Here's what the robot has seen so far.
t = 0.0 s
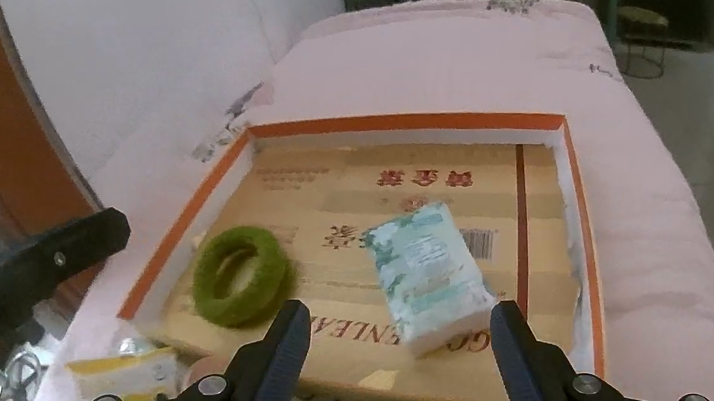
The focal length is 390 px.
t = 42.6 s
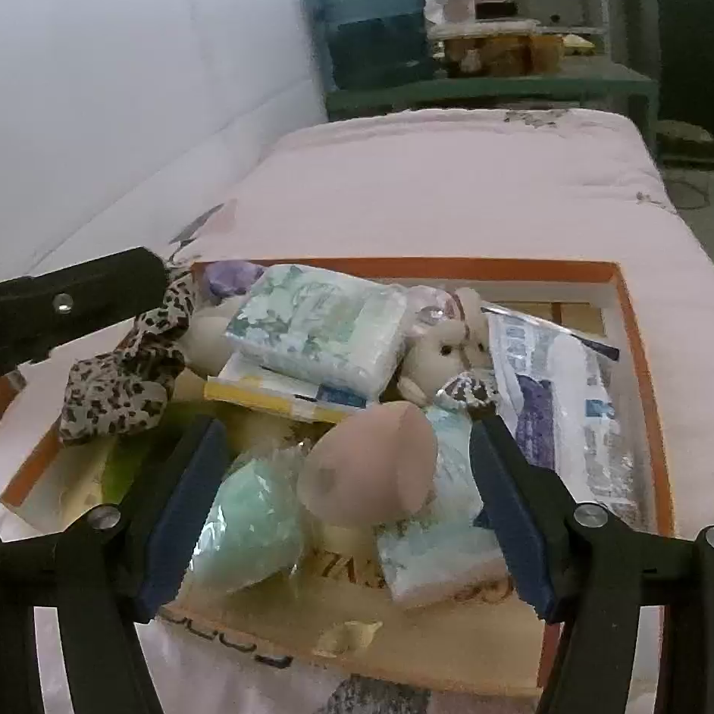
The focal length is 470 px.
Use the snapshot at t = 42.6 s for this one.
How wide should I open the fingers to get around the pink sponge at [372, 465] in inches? 1.7 inches.
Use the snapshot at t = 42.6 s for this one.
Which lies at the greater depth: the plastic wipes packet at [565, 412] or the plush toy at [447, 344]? The plush toy.
